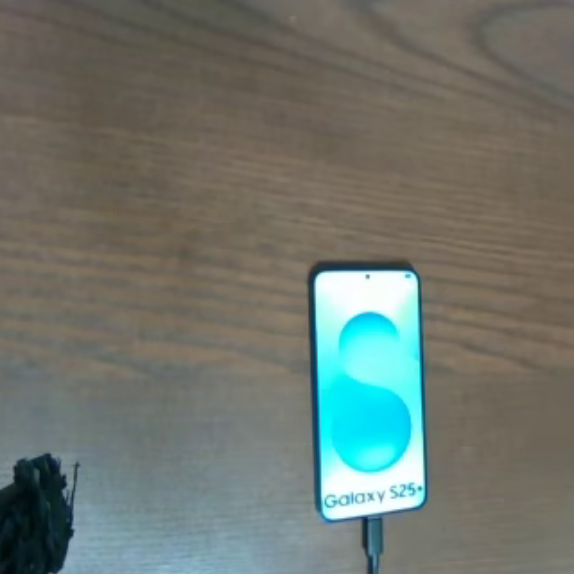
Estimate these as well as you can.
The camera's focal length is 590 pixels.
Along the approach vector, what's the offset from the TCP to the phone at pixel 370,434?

22.8 centimetres.

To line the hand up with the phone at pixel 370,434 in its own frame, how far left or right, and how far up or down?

Right 2.2 centimetres, then down 16.2 centimetres.

